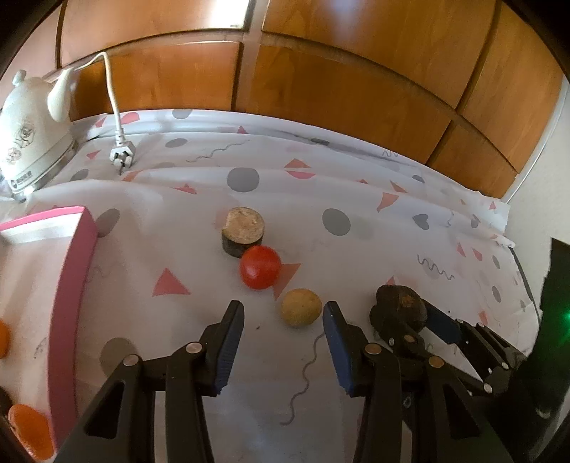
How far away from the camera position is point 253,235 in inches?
6.09

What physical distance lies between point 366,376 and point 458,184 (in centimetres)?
52.0

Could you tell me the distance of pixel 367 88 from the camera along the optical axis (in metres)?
0.260

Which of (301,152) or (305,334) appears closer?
(305,334)

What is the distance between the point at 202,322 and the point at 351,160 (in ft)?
0.908

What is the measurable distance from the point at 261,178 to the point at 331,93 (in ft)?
0.681

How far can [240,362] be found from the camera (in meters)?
0.118

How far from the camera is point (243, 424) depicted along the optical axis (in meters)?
0.093

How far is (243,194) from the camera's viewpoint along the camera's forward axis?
0.203m

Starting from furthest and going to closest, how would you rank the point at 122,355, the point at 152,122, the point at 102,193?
the point at 152,122 → the point at 102,193 → the point at 122,355

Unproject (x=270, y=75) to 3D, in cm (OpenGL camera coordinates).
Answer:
(-1.8, 25.3, -24.7)

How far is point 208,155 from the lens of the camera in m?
0.236

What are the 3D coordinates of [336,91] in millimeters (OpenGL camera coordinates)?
(83, 242, -267)

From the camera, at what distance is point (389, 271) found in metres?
0.193

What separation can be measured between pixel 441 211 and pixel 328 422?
0.297 m

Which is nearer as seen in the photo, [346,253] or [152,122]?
[346,253]

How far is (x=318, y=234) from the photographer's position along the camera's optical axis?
0.648ft

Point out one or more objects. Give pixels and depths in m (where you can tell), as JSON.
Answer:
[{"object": "white kettle", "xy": [32, 132]}, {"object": "pink tray", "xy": [73, 285]}, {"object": "tan round fruit", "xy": [301, 307], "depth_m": 0.133}, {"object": "red tomato", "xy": [260, 265], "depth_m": 0.142}]
